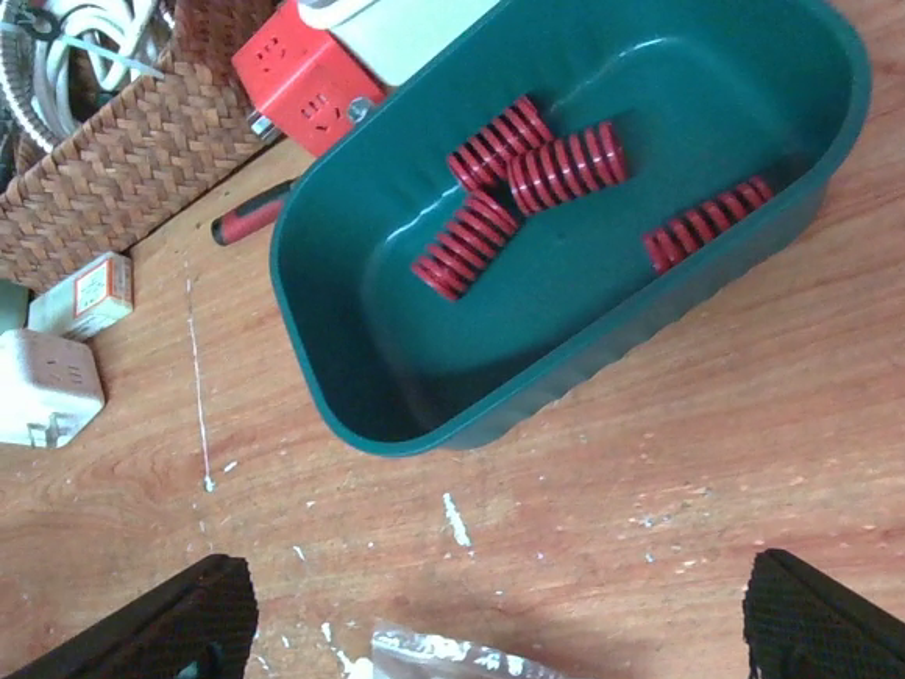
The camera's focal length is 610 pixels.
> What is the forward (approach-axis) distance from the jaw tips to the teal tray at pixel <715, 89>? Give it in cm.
24.3 centimetres
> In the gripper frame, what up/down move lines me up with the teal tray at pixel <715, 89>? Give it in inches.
up: 2.5 inches
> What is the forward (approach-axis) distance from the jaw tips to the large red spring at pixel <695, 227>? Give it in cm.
17.6 centimetres
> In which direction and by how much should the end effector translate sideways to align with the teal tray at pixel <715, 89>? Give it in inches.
right: 3.9 inches
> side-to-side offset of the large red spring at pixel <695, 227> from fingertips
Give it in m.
right: 0.077 metres
